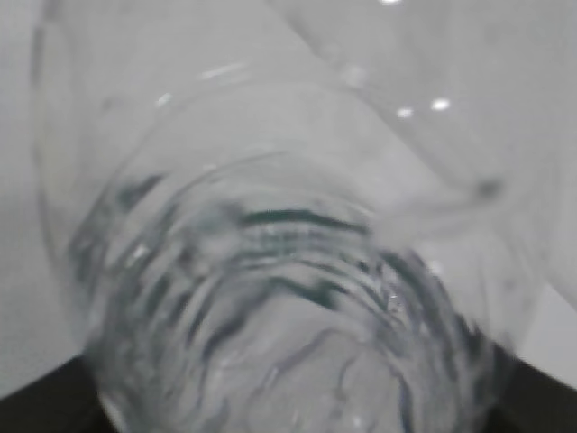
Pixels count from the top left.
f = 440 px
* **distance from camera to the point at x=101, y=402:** 6.7 centimetres
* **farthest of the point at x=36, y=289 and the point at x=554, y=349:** The point at x=554, y=349
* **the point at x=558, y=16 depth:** 38.6 centimetres
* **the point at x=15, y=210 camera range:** 28.7 centimetres
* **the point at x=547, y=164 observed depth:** 43.4 centimetres
